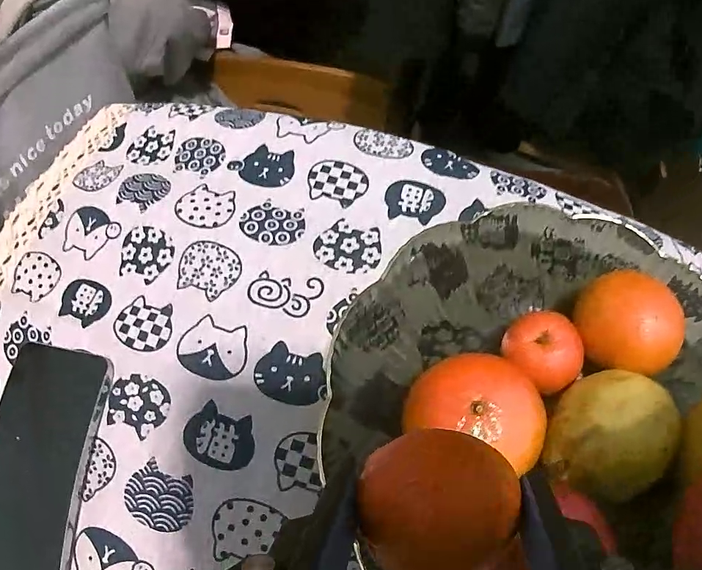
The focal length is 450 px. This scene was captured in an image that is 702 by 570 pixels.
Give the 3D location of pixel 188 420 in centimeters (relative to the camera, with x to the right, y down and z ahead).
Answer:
(-8.9, 6.7, 22.2)

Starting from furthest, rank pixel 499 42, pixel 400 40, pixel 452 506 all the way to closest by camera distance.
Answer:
pixel 400 40
pixel 499 42
pixel 452 506

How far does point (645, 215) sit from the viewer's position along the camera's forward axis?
0.58 meters

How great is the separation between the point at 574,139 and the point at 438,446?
0.73 metres

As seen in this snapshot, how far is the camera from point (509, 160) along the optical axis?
0.72m

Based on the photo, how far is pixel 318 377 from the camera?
0.787 feet

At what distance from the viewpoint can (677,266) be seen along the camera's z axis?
0.22 meters

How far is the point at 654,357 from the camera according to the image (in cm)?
18.8

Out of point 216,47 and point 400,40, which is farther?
point 216,47

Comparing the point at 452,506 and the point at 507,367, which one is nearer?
the point at 452,506

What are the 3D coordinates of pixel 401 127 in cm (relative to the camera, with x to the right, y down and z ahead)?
(7.8, -27.6, 75.1)

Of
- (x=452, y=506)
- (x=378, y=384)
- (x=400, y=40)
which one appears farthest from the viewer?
(x=400, y=40)

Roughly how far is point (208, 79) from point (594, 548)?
2.769 ft

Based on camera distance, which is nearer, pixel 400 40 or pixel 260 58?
pixel 400 40

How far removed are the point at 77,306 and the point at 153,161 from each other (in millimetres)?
121

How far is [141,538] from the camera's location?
18.3 centimetres

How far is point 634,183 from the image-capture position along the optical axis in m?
0.64

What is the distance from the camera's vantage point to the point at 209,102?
27.73 inches

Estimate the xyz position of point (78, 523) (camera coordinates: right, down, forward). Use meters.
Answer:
(-0.153, 0.114, 0.183)

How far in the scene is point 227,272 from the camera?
269mm

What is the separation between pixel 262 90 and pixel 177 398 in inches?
25.40

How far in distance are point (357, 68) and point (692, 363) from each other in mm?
633

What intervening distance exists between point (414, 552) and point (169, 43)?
65.1cm
